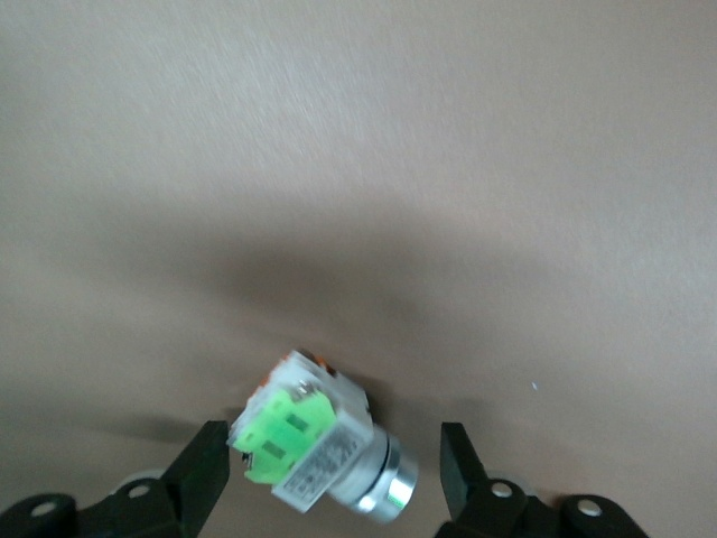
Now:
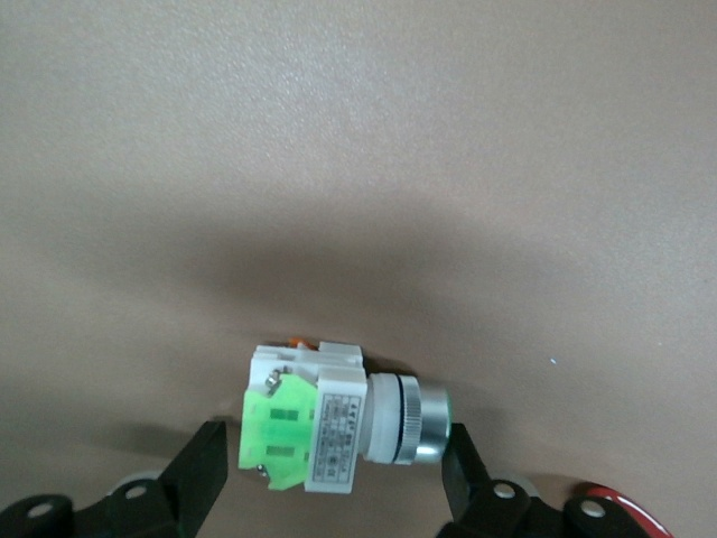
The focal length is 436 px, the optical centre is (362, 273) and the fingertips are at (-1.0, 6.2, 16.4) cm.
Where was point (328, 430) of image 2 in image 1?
[322, 453]
